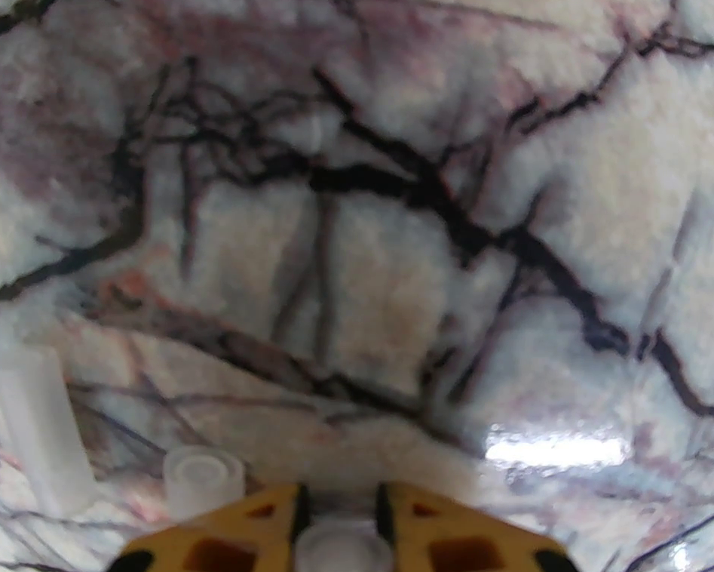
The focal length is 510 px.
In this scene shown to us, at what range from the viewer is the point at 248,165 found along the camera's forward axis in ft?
0.253

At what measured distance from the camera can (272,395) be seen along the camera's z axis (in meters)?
0.088

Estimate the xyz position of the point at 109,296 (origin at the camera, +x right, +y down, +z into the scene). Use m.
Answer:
(-0.045, 0.003, 0.084)

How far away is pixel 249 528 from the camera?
72mm

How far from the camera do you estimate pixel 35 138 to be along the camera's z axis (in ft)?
0.248

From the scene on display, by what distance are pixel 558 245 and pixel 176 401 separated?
74 millimetres

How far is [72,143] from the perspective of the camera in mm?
76

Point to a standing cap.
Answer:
(203,481)

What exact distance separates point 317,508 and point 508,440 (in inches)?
1.59

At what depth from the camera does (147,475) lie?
94mm

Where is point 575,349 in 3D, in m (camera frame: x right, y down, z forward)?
(0.040, 0.012, 0.085)

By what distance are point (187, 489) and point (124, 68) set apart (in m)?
0.079

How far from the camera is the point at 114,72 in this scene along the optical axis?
0.238 feet

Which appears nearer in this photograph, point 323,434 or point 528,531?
point 528,531

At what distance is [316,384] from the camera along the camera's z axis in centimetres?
8.7

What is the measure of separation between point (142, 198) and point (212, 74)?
24mm

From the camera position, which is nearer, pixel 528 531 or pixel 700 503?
pixel 528 531
